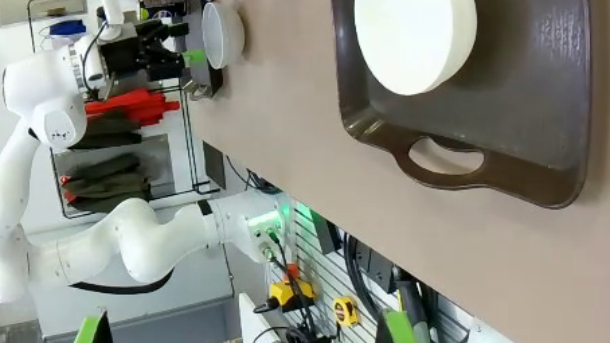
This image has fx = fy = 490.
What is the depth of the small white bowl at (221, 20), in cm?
79.8
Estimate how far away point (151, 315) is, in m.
5.10
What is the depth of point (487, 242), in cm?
35.6
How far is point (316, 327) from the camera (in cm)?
109.4
